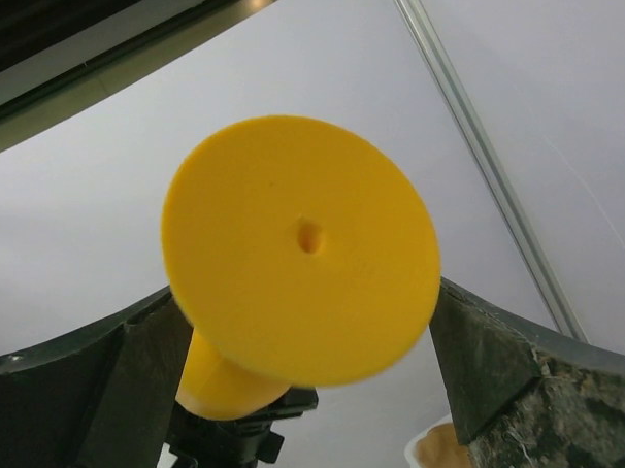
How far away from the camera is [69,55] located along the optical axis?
1831 mm

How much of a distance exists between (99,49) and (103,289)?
1.58 meters

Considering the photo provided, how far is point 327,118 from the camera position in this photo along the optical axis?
723mm

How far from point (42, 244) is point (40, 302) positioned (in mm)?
105

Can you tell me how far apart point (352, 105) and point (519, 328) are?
0.68m

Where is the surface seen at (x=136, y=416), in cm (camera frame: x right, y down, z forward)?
(-4.3, 4.5, 9.9)

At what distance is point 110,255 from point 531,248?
762 millimetres

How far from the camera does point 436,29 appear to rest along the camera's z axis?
27.36 inches

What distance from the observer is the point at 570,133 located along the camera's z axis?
0.52m

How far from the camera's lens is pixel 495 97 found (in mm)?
631

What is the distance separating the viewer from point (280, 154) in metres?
0.10

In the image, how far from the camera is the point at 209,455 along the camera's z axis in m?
0.36

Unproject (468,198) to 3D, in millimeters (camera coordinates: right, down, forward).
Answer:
(288, -66, 741)

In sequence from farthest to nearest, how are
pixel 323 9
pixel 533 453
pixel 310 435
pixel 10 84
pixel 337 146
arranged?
pixel 10 84, pixel 310 435, pixel 323 9, pixel 337 146, pixel 533 453

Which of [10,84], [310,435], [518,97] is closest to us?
[518,97]

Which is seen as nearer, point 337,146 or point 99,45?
point 337,146

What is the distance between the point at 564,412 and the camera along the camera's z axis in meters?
0.07

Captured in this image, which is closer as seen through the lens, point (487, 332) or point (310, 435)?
point (487, 332)

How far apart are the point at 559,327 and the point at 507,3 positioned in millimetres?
573

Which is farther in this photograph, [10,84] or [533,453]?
[10,84]

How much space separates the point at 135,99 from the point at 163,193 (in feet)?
0.57

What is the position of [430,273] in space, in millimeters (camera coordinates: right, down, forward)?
(30, 10, 101)

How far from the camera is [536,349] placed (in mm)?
80
